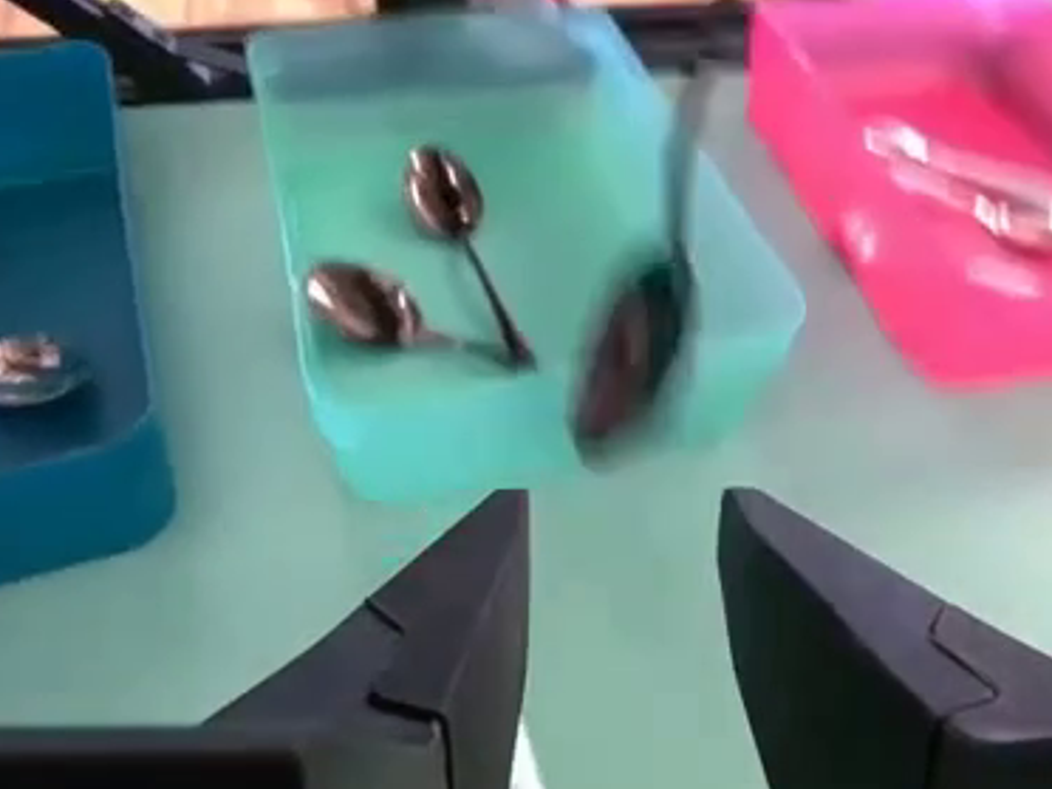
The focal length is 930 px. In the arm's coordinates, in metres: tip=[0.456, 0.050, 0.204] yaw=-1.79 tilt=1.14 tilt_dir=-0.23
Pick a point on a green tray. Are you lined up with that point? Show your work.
Green tray: pixel (504, 244)
Going straight down, the gripper lands: below the picture
Offset right in the picture ~ -0.033 m
Offset up in the picture ~ 0.306 m
Picture right, in the arm's axes = (cos(yaw), sin(yaw)) = (cos(-1.79), sin(-1.79)) = (-0.217, -0.976)
Picture up, in the arm's axes = (-sin(yaw), cos(yaw)) = (0.976, -0.217)
Move = offset right * picture right + offset up * picture up = -0.033 * (-0.217, -0.976) + 0.306 * (0.976, -0.217) = (0.306, -0.034) m
Goal = tip + move = (0.456, 0.050) + (0.306, -0.034) = (0.762, 0.016) m
Length of the move = sqrt(0.306**2 + (-0.034)**2) = 0.308 m
Lined up (within 0.02 m)? 0.308 >= 0.02, so no
